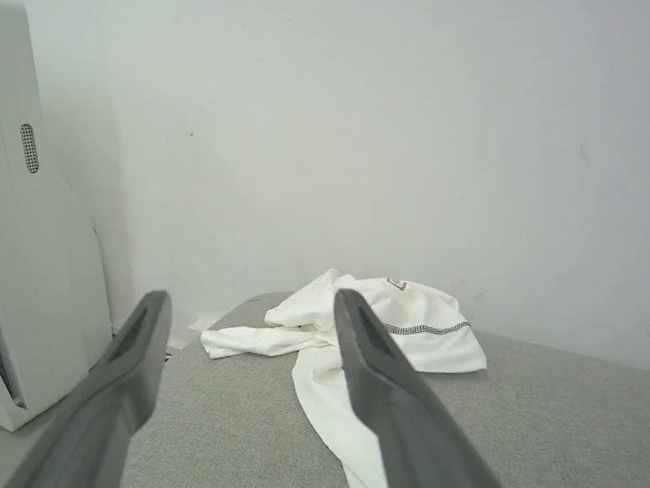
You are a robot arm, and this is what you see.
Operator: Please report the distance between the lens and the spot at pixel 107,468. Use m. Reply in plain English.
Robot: The range from the camera to the spot at pixel 107,468 is 0.061 m.
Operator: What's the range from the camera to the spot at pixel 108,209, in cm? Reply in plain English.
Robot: Seen from the camera, the spot at pixel 108,209 lies at a depth of 94.3 cm.
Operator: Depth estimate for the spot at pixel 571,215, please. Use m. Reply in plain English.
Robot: The distance from the camera to the spot at pixel 571,215 is 0.626 m.
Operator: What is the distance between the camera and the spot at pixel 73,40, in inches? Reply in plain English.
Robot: From the lens, the spot at pixel 73,40 is about 32.4 in away.
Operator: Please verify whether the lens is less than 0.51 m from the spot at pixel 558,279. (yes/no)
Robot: no
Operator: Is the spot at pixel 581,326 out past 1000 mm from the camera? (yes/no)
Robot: no
